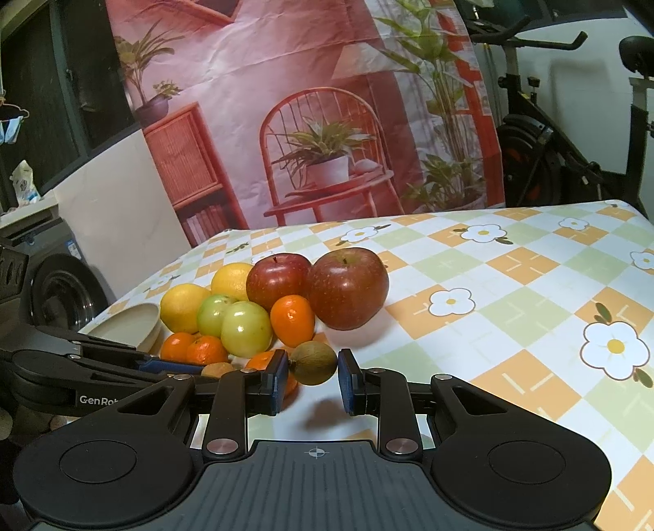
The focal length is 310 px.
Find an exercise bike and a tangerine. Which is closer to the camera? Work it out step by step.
Exercise bike: pixel (546, 170), depth ≈ 85.1 cm
Tangerine: pixel (291, 314), depth ≈ 23.3 cm
Compare the depths: 23.3 < 85.1
Closer: tangerine
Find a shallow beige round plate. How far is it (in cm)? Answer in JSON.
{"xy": [137, 325], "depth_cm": 38.7}
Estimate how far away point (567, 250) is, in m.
0.222
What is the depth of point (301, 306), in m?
0.236
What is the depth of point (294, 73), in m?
0.796
